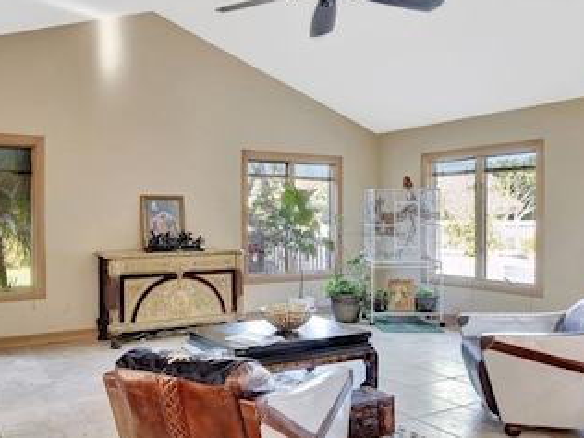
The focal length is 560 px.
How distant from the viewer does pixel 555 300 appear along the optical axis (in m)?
6.47

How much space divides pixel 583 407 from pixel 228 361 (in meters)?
2.53

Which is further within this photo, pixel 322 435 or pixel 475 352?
pixel 475 352

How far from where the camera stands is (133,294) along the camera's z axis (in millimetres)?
5772

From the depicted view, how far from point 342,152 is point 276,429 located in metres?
6.35

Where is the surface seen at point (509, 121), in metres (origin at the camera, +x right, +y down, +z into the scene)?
(2.48, -1.14, 6.88)

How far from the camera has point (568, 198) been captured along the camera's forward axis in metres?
6.33

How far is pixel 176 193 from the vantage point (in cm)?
660

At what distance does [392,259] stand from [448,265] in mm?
746

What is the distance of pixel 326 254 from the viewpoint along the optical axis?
7989 mm

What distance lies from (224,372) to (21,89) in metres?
4.67

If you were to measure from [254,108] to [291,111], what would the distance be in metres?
0.58

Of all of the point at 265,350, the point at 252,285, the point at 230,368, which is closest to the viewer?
the point at 230,368

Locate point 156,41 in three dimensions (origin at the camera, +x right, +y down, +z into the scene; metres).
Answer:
(-1.61, -2.08, 6.42)

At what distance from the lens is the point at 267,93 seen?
24.2 ft

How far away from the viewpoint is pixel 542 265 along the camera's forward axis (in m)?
6.59

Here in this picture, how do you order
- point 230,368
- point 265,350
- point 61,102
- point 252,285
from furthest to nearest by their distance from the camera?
point 252,285, point 61,102, point 265,350, point 230,368

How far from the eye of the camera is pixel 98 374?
184 inches

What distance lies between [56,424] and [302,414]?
84.8 inches

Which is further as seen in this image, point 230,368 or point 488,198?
point 488,198

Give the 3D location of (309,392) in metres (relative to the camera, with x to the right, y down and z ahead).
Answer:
(0.06, 0.70, 2.27)

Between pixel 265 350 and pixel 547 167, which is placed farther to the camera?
pixel 547 167

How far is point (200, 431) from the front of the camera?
7.07 feet
